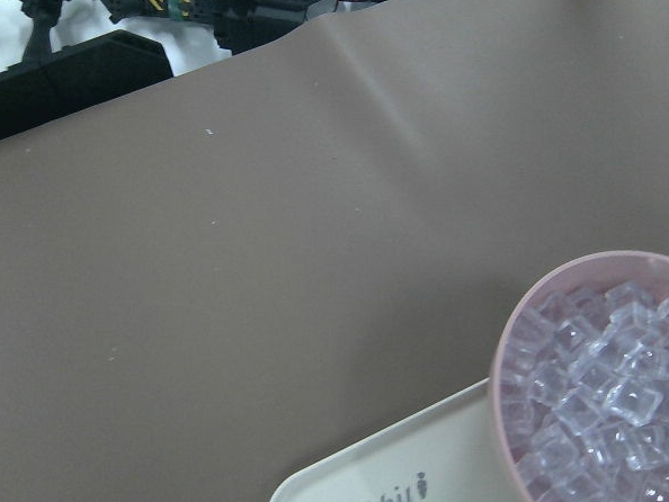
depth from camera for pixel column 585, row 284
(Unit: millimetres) 368 mm.
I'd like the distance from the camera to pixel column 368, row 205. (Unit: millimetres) 462 mm.
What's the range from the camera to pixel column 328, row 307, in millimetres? 421 mm.
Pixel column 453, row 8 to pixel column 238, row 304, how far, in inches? 15.4 in.
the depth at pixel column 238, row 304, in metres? 0.420 m.
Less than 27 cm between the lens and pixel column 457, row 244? No.
